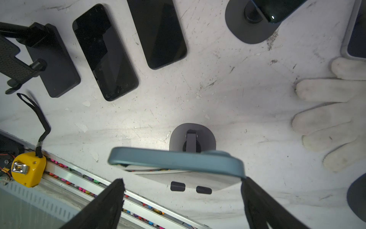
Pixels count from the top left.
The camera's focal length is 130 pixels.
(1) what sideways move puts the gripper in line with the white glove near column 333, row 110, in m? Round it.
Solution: right by 0.23 m
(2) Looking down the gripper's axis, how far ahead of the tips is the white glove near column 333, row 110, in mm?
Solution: ~113 mm
